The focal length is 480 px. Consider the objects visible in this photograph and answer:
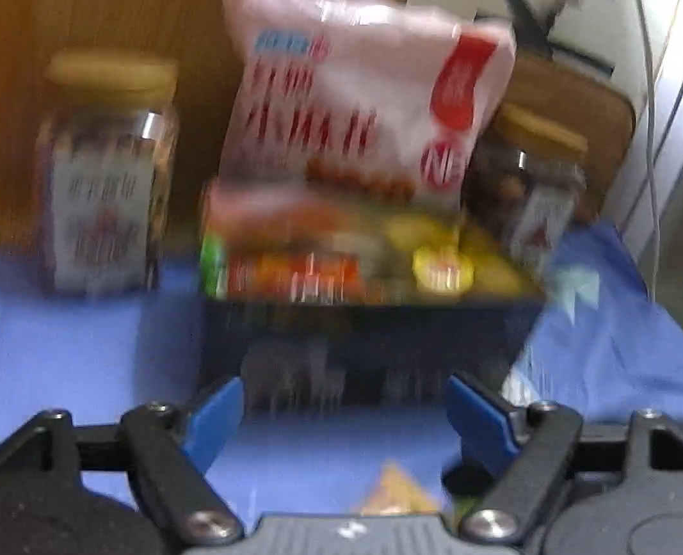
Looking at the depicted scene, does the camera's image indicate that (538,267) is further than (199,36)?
Yes

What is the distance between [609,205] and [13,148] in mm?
690

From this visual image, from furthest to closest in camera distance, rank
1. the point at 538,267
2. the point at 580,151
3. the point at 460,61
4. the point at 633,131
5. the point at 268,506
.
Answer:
the point at 633,131 > the point at 538,267 > the point at 580,151 > the point at 460,61 > the point at 268,506

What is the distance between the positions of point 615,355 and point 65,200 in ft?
1.43

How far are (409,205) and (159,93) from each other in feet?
0.63

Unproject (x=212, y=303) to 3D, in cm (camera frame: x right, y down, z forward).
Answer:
(-5.7, 1.2, 20.6)

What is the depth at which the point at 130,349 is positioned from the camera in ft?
0.86

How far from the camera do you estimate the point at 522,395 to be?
314 millimetres

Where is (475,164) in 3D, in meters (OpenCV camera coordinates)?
(0.121, -0.102, 0.411)

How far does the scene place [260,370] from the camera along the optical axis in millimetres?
232

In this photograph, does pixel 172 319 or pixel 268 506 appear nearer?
pixel 268 506

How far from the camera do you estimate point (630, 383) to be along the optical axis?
1.129 ft

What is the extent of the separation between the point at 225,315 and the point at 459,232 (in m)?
0.21

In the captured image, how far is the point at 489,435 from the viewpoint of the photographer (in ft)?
0.34

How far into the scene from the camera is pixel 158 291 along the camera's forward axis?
321 mm

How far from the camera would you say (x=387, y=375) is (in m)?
0.26

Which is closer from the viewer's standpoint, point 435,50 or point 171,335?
point 171,335

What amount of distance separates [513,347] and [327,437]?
12.7cm

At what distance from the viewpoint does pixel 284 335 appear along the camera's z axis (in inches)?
8.84

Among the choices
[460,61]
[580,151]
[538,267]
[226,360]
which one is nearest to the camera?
[226,360]

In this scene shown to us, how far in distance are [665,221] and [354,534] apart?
64.6cm

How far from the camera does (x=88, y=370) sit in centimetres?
23.6

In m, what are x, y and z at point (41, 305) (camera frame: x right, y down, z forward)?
(-0.196, 0.019, 0.267)
